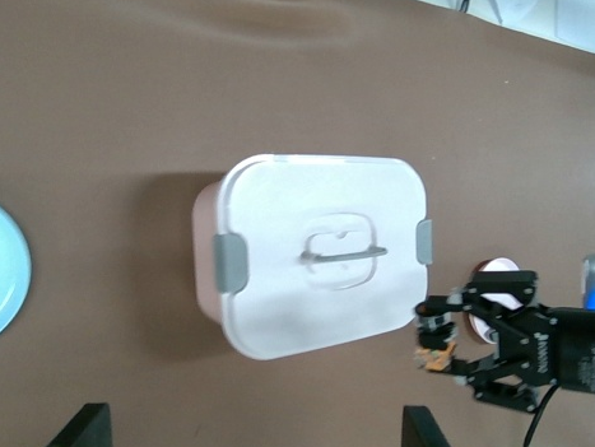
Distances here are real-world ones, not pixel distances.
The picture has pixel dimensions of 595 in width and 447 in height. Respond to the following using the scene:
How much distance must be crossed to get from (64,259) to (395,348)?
59.0cm

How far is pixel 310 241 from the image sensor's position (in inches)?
23.73

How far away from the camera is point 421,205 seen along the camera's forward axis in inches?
27.97

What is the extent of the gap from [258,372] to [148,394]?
0.168 metres

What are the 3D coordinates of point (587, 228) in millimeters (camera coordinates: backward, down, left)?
(-1297, 14, -757)

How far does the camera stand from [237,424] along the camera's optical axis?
71.8 cm

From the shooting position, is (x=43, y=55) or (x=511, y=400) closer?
(x=511, y=400)

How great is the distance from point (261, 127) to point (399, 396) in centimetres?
55.1

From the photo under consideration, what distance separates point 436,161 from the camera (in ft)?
3.154

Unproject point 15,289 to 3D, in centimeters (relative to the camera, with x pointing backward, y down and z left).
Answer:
(-54.6, 7.5, 31.9)

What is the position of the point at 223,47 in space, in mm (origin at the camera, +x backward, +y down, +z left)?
(-705, -248, 105)

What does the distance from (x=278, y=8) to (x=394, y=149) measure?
0.312m

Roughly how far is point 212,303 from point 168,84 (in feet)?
0.969

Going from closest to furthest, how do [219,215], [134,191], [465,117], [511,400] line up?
[511,400] → [219,215] → [134,191] → [465,117]

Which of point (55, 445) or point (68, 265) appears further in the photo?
point (68, 265)

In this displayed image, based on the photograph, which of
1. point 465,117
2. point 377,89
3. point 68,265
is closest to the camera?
point 68,265

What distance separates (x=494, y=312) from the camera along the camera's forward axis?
446 mm

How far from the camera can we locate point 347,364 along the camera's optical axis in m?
0.836

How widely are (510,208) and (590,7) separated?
0.609 m

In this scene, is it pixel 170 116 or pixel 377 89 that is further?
pixel 377 89

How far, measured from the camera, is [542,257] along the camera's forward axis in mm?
1177

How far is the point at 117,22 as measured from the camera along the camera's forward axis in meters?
0.622

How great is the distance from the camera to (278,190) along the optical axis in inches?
22.64
